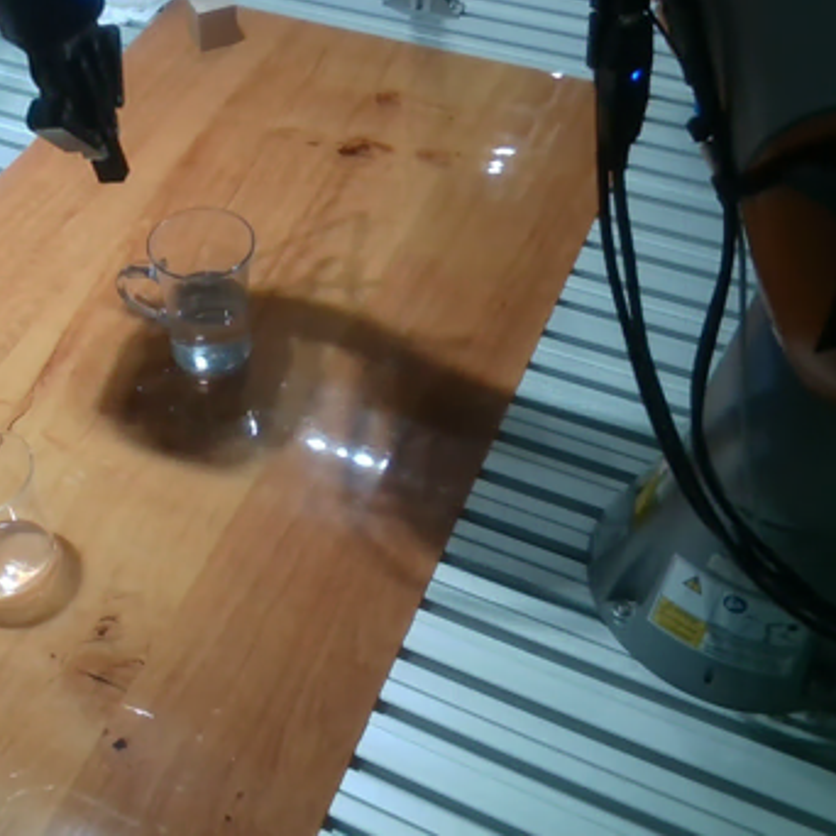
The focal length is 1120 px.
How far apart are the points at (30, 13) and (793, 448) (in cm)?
53.7
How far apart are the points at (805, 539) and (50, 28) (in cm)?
55.9
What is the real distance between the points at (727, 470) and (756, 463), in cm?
1.8
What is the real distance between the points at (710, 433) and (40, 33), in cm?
49.2
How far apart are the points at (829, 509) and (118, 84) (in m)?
0.55
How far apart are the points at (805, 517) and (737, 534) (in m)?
0.04
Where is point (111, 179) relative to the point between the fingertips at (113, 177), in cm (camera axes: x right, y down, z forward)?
0.1, 0.6, -2.0
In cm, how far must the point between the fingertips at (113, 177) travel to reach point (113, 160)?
2.6
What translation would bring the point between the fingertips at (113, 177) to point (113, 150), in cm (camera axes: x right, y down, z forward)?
0.3, -1.5, -2.6
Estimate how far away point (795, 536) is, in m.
0.66
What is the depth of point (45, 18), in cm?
72.1
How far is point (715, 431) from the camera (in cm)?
68.4
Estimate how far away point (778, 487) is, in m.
0.66
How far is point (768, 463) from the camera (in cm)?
66.0
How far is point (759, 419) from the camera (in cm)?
66.8
